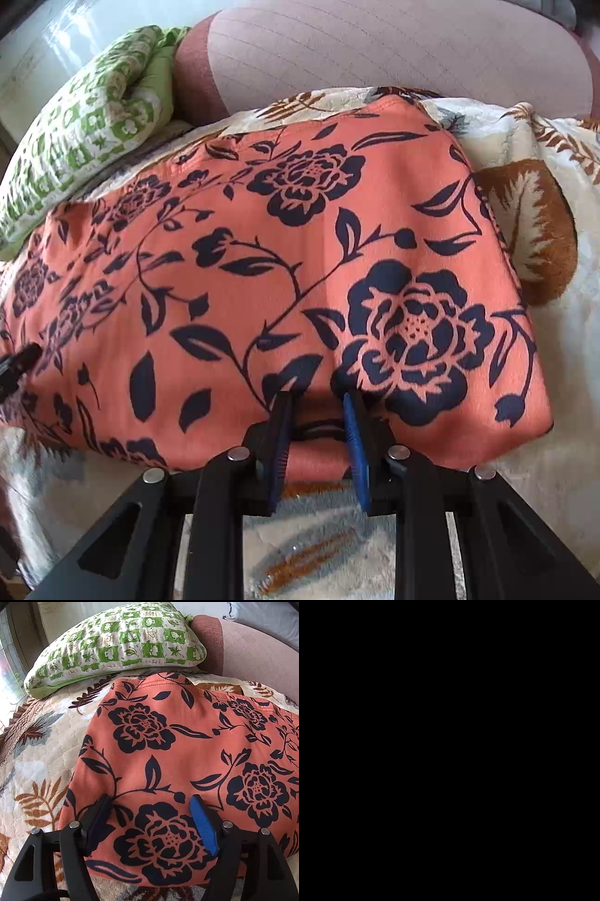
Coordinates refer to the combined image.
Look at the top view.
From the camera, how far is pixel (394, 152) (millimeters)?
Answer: About 145 mm
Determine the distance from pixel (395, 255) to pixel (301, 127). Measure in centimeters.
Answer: About 16.5 cm
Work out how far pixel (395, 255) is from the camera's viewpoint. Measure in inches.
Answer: About 4.7 in
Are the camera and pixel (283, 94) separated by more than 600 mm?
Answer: No
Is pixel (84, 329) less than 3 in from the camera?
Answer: No
